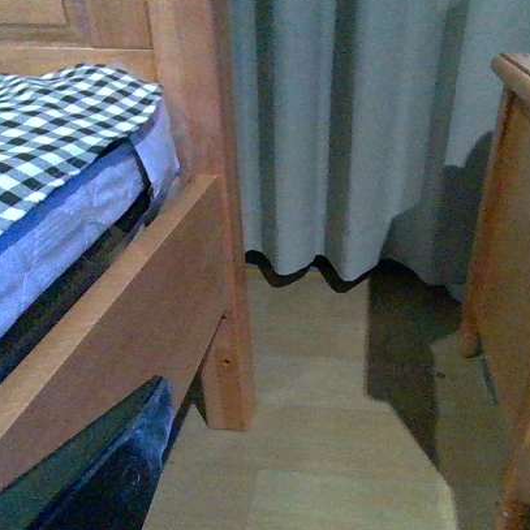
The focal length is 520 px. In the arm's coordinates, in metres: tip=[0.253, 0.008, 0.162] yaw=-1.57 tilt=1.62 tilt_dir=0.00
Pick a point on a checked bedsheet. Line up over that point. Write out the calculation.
Checked bedsheet: at (7, 125)
Where the gripper would land: below the image
Gap right in the image ≈ -0.223 m
Gap up in the image ≈ 0.276 m
Image right, in the arm's axes = (cos(yaw), sin(yaw)) = (cos(-1.57), sin(-1.57)) = (0.001, -1.000)
Image up, in the arm's axes = (-sin(yaw), cos(yaw)) = (1.000, 0.001)
Move = gap right × image right + gap up × image up = -0.223 × (0.001, -1.000) + 0.276 × (1.000, 0.001) = (0.276, 0.223) m
New position = tip + move = (0.253, 0.008) + (0.276, 0.223) = (0.529, 0.231) m
Distance to move = √(0.276² + 0.223²) = 0.355 m
Already lined up (within 0.02 m)? 0.355 ≥ 0.02, so no
